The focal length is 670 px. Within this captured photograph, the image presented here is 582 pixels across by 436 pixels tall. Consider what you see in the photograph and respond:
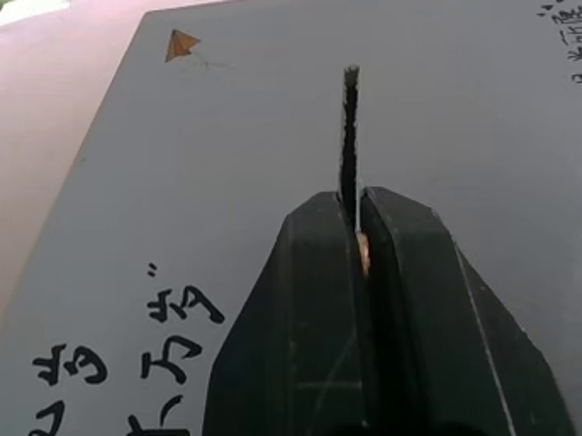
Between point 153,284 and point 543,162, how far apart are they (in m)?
0.07

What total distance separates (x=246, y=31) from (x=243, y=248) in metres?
0.07

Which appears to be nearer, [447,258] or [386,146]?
[447,258]

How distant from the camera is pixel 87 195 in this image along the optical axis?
142mm

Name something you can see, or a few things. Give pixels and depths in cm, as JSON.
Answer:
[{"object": "white box", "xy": [462, 207], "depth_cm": 11.9}]

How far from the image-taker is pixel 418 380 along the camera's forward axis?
6.2 cm

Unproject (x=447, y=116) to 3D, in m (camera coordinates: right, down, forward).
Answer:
(0.031, -0.021, 0.134)

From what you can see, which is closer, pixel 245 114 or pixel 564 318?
pixel 564 318

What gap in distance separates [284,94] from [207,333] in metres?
0.06

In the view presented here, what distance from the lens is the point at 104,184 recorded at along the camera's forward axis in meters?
0.14

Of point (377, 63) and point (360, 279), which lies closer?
point (360, 279)

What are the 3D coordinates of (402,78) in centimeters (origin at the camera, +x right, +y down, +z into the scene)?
(2.4, -3.0, 14.4)

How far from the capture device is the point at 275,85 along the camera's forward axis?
0.15 metres

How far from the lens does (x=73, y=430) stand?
0.10 m

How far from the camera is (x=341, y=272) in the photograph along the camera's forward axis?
7.2 centimetres

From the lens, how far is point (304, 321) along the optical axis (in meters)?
0.07

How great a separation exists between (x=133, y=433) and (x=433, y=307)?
49 mm

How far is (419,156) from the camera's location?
129mm
